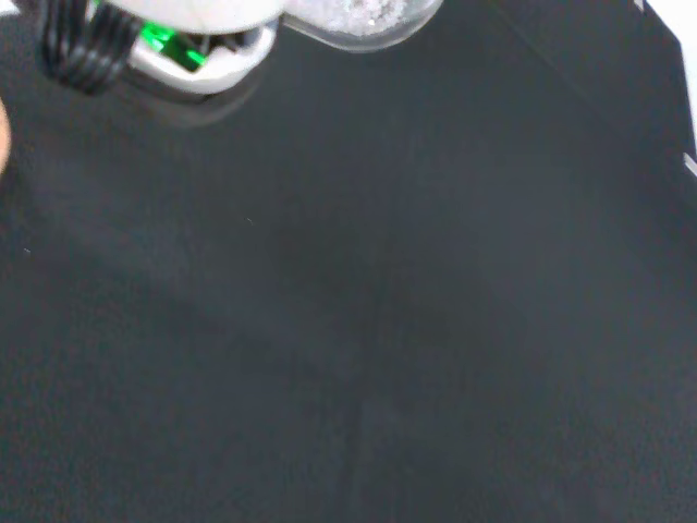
Order the spot at (625,439) and the spot at (166,469) by distance to the camera: which is closest?

spot at (166,469)

Let me check the distance from the spot at (375,366) to the spot at (166,469). [cm] Digits only.

14.4

At what distance from the camera does the spot at (369,178) appear? [cm] Digits only.

45.6

Is it more than 47 cm from the camera to the spot at (222,501)? Return a boolean.

false

